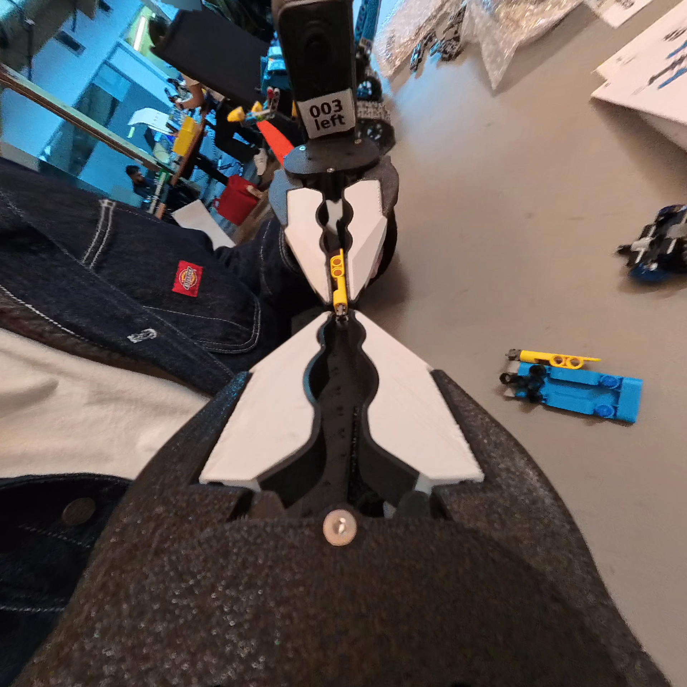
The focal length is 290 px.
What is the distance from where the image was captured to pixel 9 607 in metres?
0.150

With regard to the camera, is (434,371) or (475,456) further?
(434,371)

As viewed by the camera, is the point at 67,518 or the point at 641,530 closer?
the point at 641,530

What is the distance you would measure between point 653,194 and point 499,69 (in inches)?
7.61

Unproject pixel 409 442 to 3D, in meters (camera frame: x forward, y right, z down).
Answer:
(0.071, 0.016, 0.024)

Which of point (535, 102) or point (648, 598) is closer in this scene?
point (648, 598)

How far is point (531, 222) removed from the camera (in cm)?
22.4

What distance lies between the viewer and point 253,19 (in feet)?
9.927

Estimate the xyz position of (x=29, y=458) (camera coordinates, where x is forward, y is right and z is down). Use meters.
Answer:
(0.187, -0.204, 0.075)

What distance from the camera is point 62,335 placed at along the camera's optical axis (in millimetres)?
199

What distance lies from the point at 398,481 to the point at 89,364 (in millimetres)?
249

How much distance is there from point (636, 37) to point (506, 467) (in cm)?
33.3

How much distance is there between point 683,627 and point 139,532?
217mm

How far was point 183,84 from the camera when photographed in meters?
2.776

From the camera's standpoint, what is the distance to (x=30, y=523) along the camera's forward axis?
0.167m

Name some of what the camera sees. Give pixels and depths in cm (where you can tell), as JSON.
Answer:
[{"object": "dark wheeled build", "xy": [661, 245], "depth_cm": 15.0}, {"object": "tiny dark grey pin", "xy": [341, 318]}, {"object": "yellow beam", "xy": [338, 282], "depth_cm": 15.8}]

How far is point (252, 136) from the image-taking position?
313.0 cm

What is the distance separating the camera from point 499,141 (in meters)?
0.267
